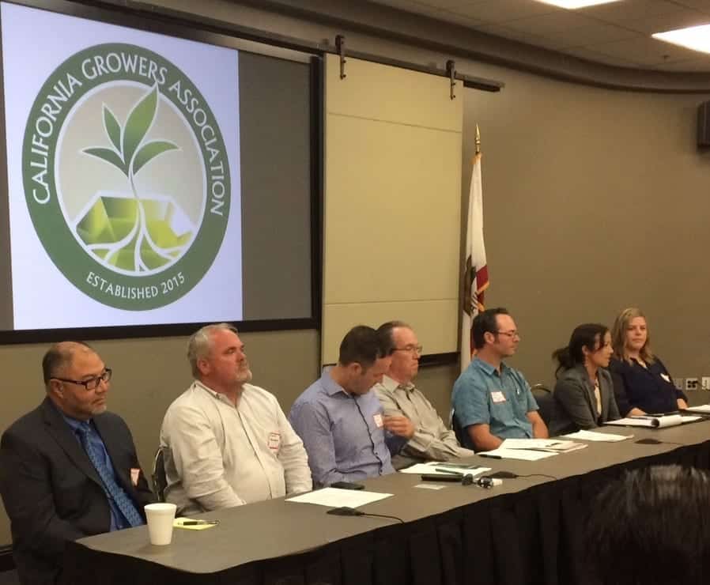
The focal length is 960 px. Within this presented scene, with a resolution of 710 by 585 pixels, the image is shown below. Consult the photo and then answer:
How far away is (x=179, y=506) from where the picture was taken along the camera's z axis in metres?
3.25

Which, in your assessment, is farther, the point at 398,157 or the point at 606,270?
the point at 606,270

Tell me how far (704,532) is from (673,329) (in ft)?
24.2

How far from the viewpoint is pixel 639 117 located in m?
7.84

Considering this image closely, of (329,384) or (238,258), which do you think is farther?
(238,258)

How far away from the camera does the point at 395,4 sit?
571 cm

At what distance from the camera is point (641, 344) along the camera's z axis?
554 cm

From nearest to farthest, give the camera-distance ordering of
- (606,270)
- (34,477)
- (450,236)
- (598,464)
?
(34,477)
(598,464)
(450,236)
(606,270)

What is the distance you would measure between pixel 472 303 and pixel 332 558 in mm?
3865

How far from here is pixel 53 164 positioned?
4.29 metres

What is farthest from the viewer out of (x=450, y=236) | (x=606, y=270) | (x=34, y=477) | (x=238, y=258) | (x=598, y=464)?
(x=606, y=270)

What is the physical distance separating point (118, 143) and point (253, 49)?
0.96 metres

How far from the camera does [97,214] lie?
4.45m

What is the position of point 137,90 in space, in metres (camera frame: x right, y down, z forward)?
(-1.04, -0.97, 4.60)

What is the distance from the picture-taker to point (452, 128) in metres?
6.20

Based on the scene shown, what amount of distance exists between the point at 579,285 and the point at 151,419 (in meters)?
4.00

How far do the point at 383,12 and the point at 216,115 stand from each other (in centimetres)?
146

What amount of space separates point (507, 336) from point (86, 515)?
2.29m

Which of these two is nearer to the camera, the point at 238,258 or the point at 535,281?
the point at 238,258

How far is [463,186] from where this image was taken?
6535mm

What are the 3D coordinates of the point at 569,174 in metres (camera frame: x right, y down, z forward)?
(1.64, -0.90, 7.36)

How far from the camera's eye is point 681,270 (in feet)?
26.5

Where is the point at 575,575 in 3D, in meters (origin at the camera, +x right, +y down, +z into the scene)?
(0.75, 0.97, 3.29)
